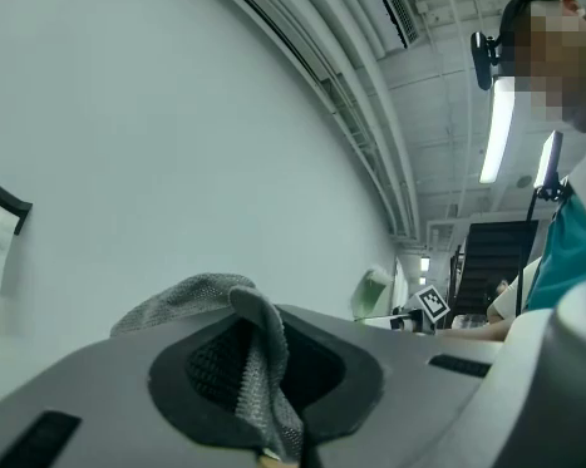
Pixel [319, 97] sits 115 cm from the camera.
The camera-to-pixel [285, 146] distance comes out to 96 cm.
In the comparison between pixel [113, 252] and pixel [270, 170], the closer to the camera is pixel [113, 252].
